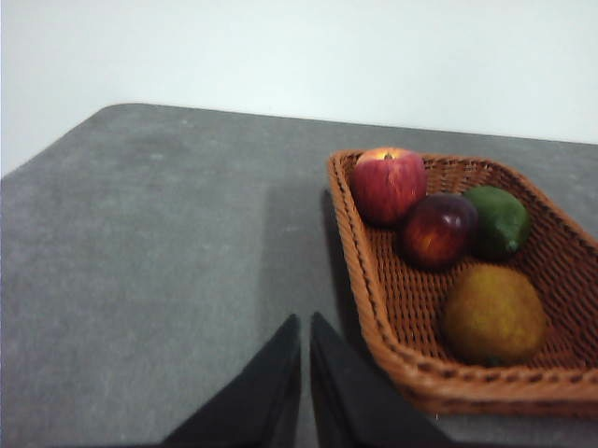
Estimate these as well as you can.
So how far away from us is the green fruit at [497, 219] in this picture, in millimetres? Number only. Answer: 351
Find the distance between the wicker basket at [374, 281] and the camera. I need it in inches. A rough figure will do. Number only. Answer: 10
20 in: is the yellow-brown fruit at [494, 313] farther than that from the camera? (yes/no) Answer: no
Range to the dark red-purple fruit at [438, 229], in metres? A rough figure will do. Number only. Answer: 0.33
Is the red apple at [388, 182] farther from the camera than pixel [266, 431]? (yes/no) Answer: yes
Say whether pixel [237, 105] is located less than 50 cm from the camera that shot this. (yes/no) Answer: no
